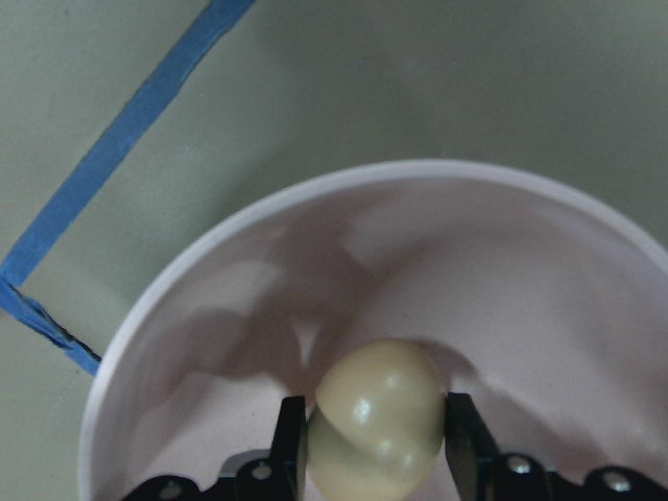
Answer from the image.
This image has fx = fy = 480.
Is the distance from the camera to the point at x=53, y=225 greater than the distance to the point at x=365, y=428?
Yes.
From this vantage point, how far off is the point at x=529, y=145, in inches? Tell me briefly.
I'd say 6.5 inches.
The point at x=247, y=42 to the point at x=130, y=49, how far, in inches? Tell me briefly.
It's about 1.4 inches.
